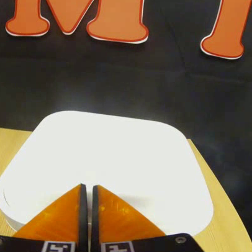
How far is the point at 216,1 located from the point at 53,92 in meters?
0.466

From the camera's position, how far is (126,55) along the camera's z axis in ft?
1.328

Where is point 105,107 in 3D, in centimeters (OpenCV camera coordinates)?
(-4.9, -5.1, 48.6)

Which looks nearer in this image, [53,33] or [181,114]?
[53,33]

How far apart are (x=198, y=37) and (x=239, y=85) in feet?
0.627

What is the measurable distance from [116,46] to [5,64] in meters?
0.268

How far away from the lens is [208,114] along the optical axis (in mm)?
524

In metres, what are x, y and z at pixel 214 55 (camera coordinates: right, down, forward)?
(0.221, -0.179, 0.417)

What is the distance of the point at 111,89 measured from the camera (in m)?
0.455

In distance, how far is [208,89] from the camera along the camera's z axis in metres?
0.469

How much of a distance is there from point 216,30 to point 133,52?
0.695 ft

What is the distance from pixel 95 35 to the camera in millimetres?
366

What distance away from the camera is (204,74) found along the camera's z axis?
1.455 ft

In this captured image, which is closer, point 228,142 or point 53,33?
point 53,33

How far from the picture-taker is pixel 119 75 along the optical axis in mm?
433

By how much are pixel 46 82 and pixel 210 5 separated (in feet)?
1.444

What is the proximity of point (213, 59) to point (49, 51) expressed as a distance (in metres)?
0.385

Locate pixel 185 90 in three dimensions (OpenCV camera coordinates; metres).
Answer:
(0.148, -0.094, 0.466)

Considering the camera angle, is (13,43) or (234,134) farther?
(234,134)

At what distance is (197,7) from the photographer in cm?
34.3

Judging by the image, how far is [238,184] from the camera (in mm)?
643
